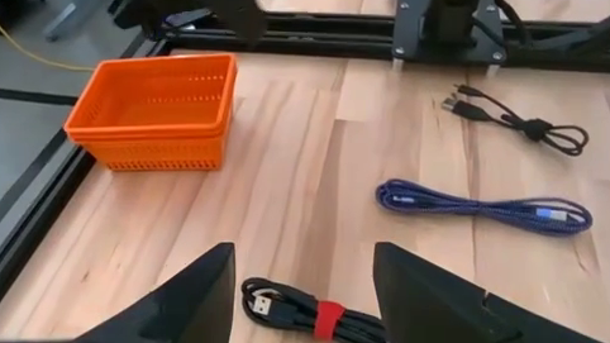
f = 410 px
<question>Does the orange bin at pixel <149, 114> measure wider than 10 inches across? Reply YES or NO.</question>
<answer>NO</answer>
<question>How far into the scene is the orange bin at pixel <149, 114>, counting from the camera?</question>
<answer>~47.3 centimeters</answer>
